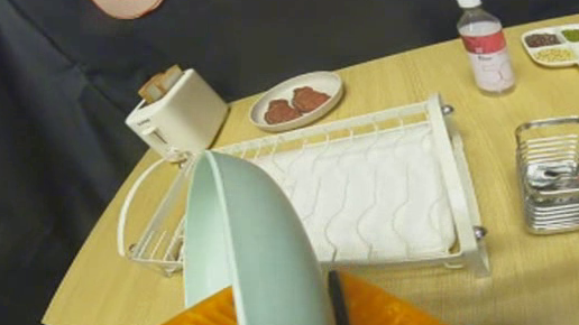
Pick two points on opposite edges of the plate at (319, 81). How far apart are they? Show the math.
Physical size ≈ 19.5 cm
Opposite edges: (249, 116), (342, 88)
Size in pixels = √((342 - 249)² + (116 - 88)²) = 97 px
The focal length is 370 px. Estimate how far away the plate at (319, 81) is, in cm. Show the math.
Depth = focal length × physical size / size in pixels = 370 × 19.5 / 97 = 74.4 cm
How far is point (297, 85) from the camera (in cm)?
76.4
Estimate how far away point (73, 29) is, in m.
0.889
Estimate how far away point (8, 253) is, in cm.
79.4
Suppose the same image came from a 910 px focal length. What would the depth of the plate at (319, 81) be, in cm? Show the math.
Depth = focal length × physical size / size in pixels = 910 × 19.5 / 97 = 182.9 cm
